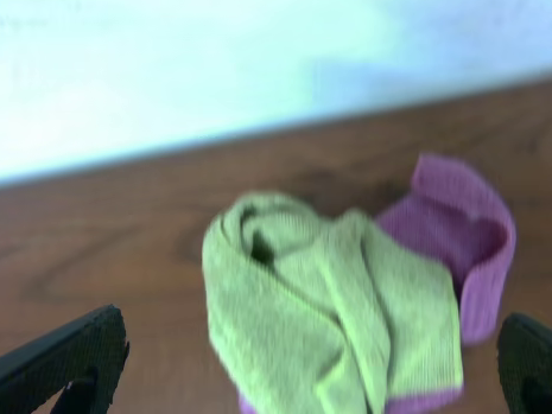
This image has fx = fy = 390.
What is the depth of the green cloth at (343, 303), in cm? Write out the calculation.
True size ≈ 14.3 cm
Opposite edges: (207, 303), (456, 303)
Size in the image = 456 - 207 = 249 px
Distance from the camera = focal length × true size / size in the image = 390 × 14.3 / 249 = 22.4 cm
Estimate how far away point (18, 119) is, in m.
0.314
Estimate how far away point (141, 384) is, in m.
0.276
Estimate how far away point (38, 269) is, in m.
0.327
